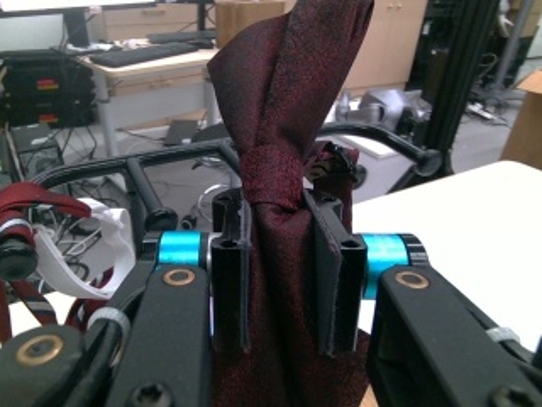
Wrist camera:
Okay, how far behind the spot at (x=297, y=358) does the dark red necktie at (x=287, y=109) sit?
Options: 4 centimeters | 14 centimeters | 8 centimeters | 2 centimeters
2 centimeters
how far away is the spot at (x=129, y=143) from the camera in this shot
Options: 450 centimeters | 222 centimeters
222 centimeters
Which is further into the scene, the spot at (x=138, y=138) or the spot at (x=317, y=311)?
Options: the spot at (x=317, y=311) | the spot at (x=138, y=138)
the spot at (x=138, y=138)
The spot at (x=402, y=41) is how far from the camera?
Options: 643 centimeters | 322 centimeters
322 centimeters
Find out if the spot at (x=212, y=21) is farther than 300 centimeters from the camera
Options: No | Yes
No
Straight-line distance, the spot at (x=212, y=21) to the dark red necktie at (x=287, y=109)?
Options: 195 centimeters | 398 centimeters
195 centimeters
